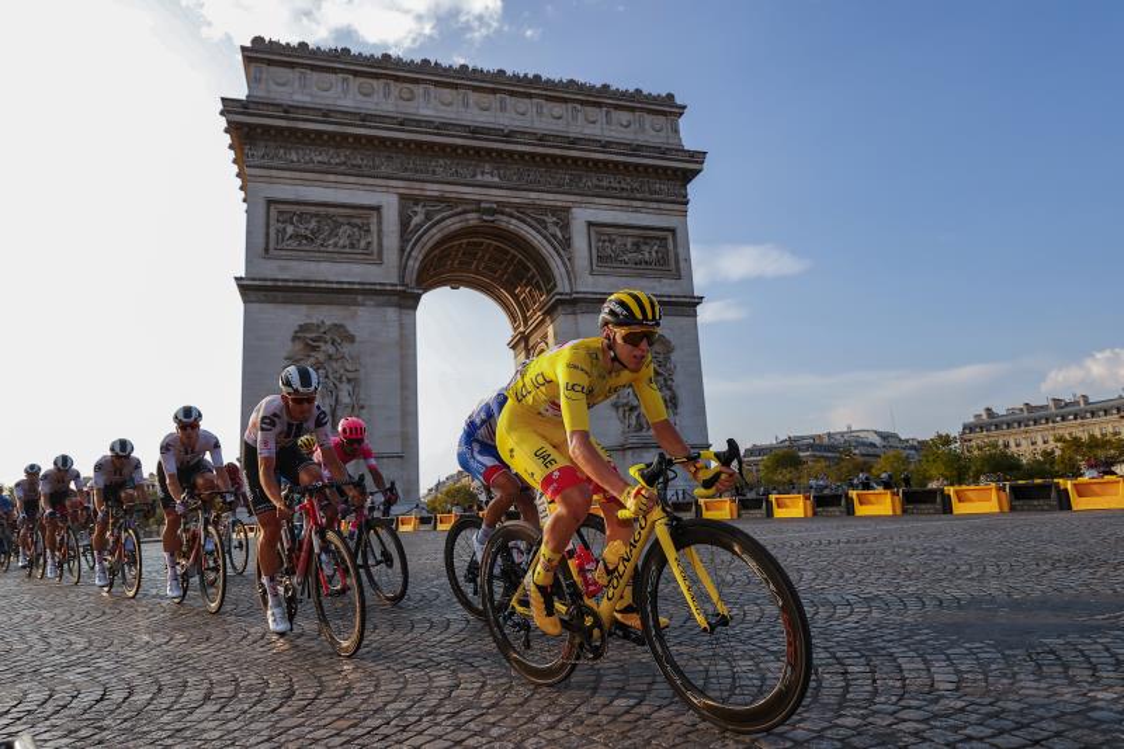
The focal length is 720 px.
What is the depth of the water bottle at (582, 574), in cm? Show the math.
Edge pixels: (576, 546), (596, 596)
Physical size ≈ 24.7 cm
Size in pixels = √((596 − 576)² + (596 − 546)²) = 54 px
Distance = focal length × physical size / size in pixels = 720 × 24.7 / 54 = 329.3 cm
